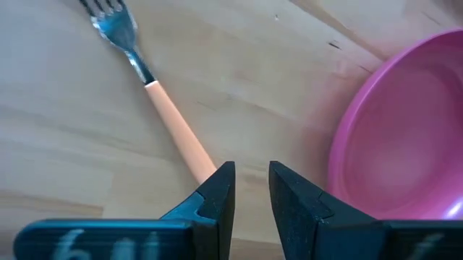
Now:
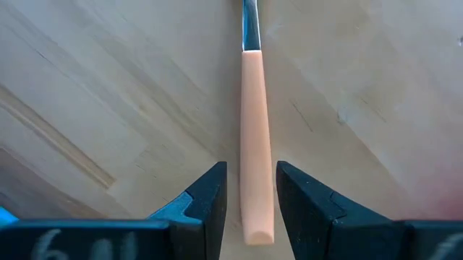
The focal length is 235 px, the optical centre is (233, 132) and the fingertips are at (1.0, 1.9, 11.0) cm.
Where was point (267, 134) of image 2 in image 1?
[188, 129]
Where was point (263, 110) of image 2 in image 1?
[179, 117]
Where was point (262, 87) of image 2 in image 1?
[169, 102]
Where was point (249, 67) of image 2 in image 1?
[155, 94]
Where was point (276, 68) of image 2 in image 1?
[172, 83]
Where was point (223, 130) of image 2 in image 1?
[160, 139]
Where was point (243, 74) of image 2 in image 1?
[152, 100]
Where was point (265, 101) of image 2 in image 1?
[176, 110]
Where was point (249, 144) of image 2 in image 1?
[180, 141]
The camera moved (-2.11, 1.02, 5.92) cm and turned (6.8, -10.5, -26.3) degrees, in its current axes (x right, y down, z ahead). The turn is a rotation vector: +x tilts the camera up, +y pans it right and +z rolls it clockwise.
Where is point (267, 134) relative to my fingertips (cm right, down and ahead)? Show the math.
Match in image 1: (188, 129)
Lens distortion: small
Corrected for the turn = (188, 129) rotated by (-6.8, 10.5, 26.3) degrees = (230, 146)
Disparity in x = 230 − 267 = -37 px
Pixels from centre = 230 − 233 = -3 px
Depth = (focal length × move right − pixels from centre × move ahead) ÷ disparity = (235 × (-2.11) − (-3) × 5.92) ÷ (-37) = (-495.85 − (-17.76)) ÷ (-37) = -478.09 ÷ (-37) = 12.9 cm
Right of the camera = (x − centre x) × depth ÷ focal length = (267 − 233) × 12.9 ÷ 235 = 1.9 cm
Down from the camera = (y − centre y) × depth ÷ focal length = (134 − 132) × 12.9 ÷ 235 = 0.1 cm
From the fingertips = (right, down, depth) − fingertips = (1.9, 0.1, 12.9) − (1.0, 1.9, 11.0) = (0.9, -1.8, 1.9) cm
Would closing now pinch that exact spot? no
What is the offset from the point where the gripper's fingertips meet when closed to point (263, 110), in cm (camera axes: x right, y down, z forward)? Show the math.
Match in image 1: (179, 117)
Lens distortion: small
Corrected for the turn = (179, 117) rotated by (-6.8, 10.5, 26.3) degrees = (227, 132)
Disparity in x = 227 − 263 = -36 px
Pixels from centre = 227 − 233 = -6 px
Depth = (focal length × move right − pixels from centre × move ahead) ÷ disparity = (235 × (-2.11) − (-6) × 5.92) ÷ (-36) = (-495.85 − (-35.52)) ÷ (-36) = -460.33 ÷ (-36) = 12.8 cm
Right of the camera = (x − centre x) × depth ÷ focal length = (263 − 233) × 12.8 ÷ 235 = 1.6 cm
Down from the camera = (y − centre y) × depth ÷ focal length = (110 − 132) × 12.8 ÷ 235 = -1.2 cm
From the fingertips = (right, down, depth) − fingertips = (1.6, -1.2, 12.8) − (1.0, 1.9, 11.0) = (0.6, -3.1, 1.8) cm
Would closing now pinch that exact spot? no
